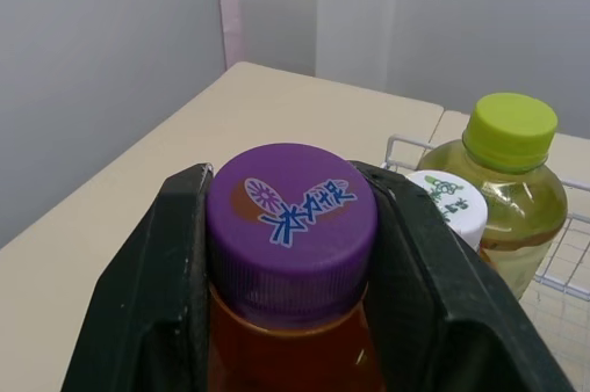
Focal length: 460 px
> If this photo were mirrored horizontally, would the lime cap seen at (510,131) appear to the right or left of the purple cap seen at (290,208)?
left
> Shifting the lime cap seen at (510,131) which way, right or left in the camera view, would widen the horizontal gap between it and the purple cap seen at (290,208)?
right
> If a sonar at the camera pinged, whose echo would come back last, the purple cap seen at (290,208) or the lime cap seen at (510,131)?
the lime cap
